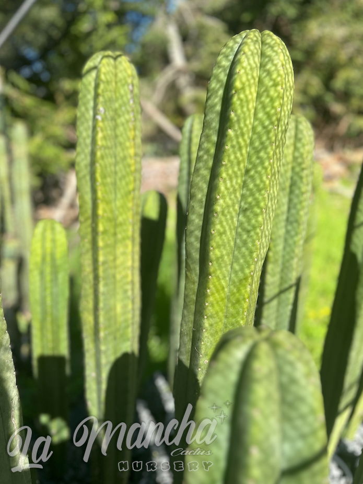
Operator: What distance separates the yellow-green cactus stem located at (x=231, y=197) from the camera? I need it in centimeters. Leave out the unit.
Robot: 65
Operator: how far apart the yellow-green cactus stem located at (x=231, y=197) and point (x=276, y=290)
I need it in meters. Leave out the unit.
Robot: 0.25
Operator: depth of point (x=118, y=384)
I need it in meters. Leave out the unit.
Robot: 0.85
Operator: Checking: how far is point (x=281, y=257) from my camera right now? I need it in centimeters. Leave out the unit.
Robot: 84
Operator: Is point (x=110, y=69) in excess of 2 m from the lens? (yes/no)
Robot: no
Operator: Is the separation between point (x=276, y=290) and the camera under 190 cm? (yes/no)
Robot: yes
